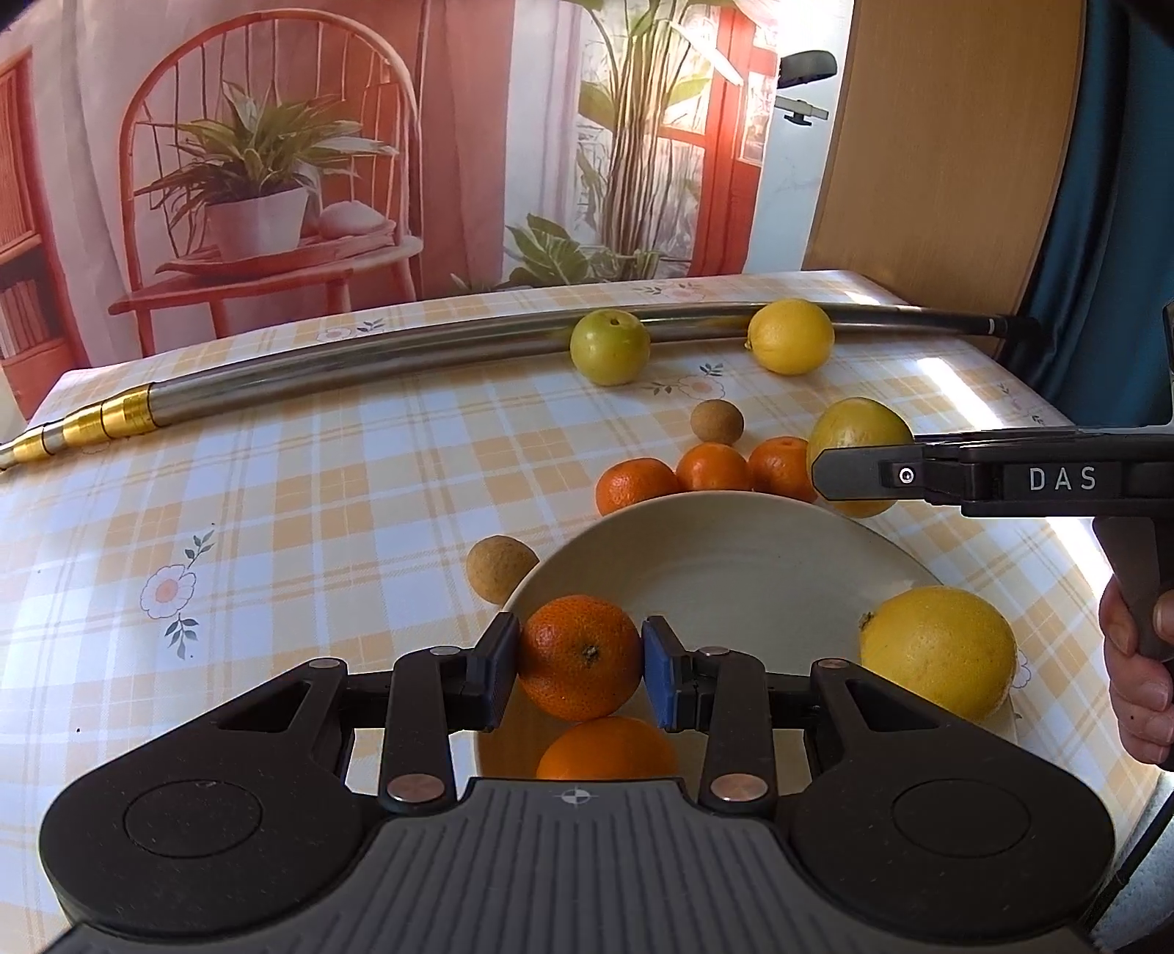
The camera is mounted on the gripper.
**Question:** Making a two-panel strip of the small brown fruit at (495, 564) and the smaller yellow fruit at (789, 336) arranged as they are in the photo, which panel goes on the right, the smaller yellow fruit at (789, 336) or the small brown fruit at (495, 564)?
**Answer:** the smaller yellow fruit

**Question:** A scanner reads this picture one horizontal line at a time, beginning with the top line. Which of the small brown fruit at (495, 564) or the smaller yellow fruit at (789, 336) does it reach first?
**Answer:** the smaller yellow fruit

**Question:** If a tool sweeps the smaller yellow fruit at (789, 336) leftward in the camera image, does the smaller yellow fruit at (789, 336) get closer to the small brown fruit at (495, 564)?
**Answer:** yes

